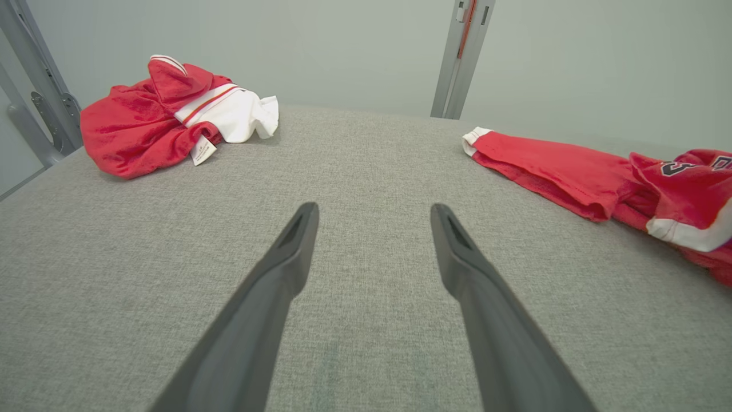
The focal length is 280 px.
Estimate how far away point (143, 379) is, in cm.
13.8
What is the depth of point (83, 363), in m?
0.14
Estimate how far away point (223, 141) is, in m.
0.31
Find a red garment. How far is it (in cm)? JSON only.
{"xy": [138, 141], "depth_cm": 25.2}
